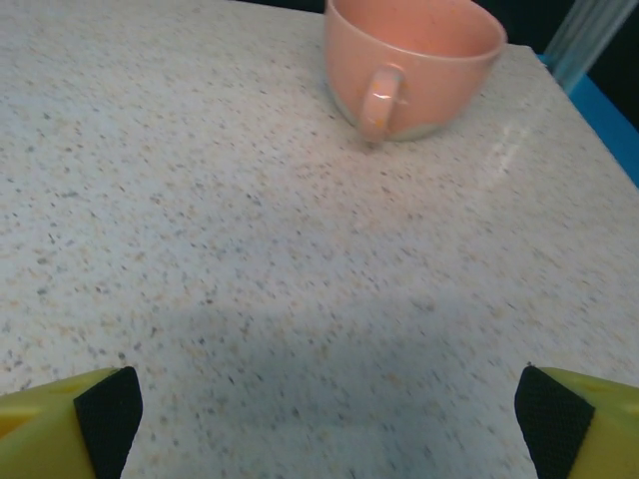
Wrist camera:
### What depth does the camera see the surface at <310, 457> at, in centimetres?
Approximately 15.2 centimetres.

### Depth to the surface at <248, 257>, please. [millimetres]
Looks like 205 millimetres.

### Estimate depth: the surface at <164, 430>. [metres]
The depth is 0.149 metres.

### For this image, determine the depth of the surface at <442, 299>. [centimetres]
20.9 centimetres.

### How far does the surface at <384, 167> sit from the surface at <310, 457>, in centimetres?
That's roughly 18.6 centimetres.

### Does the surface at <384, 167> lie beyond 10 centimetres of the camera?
Yes

